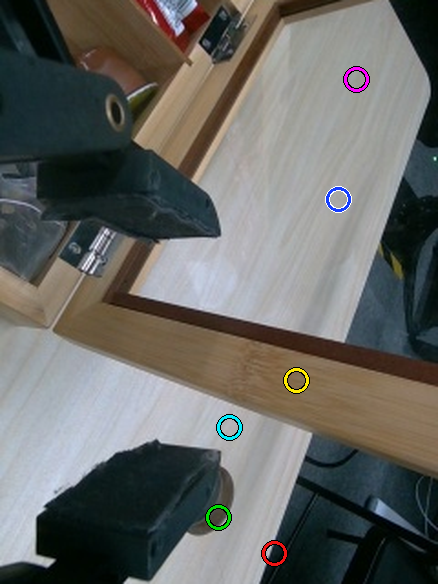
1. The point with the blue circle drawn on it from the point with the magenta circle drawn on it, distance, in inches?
Approx. 5.3in
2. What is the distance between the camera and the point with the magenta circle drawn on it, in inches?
Approx. 16.3in
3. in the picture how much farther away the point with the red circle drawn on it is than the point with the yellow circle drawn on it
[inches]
Approx. 39.9in
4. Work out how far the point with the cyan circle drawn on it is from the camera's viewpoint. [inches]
Approx. 11.8in
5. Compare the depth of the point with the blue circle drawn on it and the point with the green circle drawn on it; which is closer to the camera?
The point with the green circle drawn on it
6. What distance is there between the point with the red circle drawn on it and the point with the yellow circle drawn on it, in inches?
Approx. 49.7in
